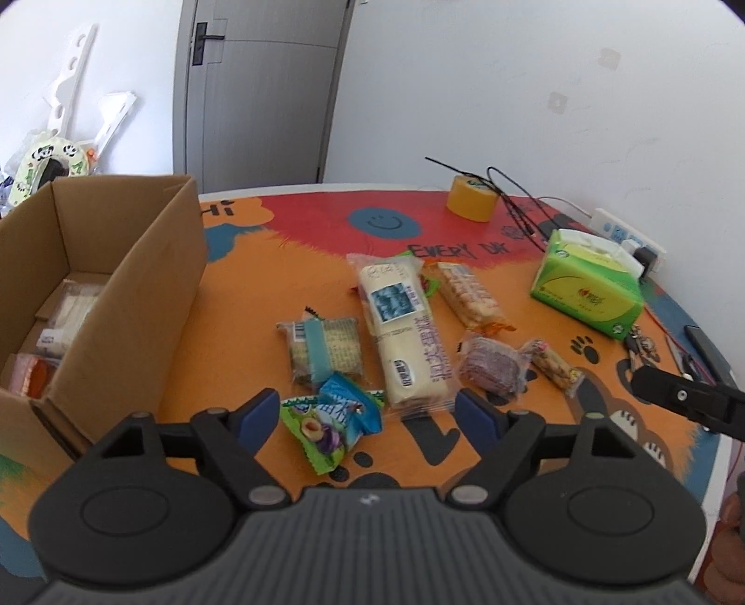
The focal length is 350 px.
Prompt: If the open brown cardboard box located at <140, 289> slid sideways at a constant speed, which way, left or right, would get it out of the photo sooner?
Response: left

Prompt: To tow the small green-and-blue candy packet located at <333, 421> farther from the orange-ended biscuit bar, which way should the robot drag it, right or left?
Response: left

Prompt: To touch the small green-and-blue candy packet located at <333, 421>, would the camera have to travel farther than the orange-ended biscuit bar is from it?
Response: no

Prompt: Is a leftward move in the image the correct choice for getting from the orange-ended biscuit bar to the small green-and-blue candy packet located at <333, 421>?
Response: yes

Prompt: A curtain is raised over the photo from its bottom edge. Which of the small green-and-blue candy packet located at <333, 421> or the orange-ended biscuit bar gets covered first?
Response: the small green-and-blue candy packet

